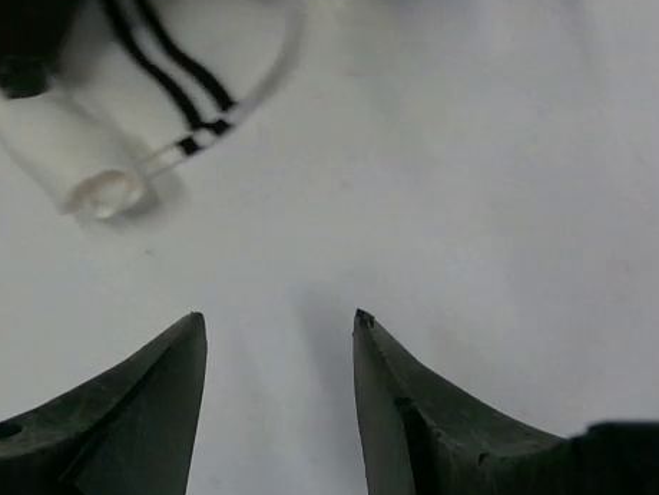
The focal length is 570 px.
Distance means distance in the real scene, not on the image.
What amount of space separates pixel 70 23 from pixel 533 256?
0.593ft

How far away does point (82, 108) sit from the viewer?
206 mm

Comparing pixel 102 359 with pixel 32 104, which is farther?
pixel 102 359

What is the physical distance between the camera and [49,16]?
168mm

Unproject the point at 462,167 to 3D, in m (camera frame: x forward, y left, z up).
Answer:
(0.212, -0.049, 0.030)

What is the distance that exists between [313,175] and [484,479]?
0.17 m

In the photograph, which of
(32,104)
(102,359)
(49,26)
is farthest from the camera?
(102,359)

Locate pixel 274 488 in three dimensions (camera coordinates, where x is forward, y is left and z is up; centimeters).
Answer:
(23.5, 2.3, -10.2)

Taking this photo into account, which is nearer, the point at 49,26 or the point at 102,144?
the point at 49,26

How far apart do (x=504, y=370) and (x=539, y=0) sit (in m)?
0.14

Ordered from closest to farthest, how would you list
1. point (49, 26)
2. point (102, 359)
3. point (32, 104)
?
1. point (49, 26)
2. point (32, 104)
3. point (102, 359)

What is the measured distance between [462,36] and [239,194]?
0.10m

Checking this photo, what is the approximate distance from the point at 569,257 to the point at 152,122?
0.543ft

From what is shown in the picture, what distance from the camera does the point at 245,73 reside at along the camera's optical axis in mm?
205

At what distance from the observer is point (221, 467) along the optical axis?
233 millimetres

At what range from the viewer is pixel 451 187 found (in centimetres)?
21.3

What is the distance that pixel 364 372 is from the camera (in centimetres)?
12.5

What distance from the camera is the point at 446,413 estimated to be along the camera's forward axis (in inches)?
3.30

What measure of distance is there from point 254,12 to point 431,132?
78 millimetres

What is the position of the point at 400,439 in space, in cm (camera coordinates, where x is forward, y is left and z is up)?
(8.1, -1.0, -2.7)

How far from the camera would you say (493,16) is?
203mm

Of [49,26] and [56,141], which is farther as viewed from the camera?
[56,141]

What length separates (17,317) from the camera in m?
0.22
